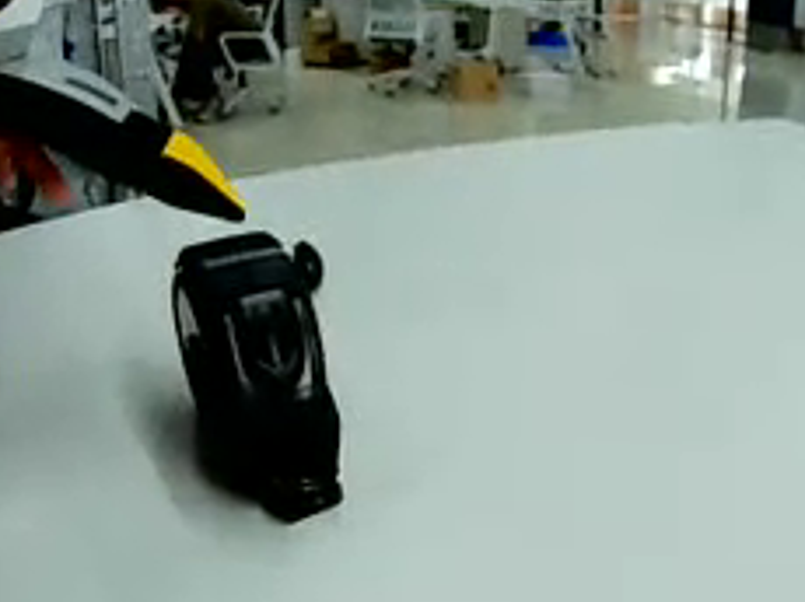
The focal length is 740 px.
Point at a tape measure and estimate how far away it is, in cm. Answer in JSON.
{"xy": [257, 369], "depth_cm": 25.7}
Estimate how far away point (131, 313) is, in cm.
41.5
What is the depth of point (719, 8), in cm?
465.5
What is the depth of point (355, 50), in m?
4.642
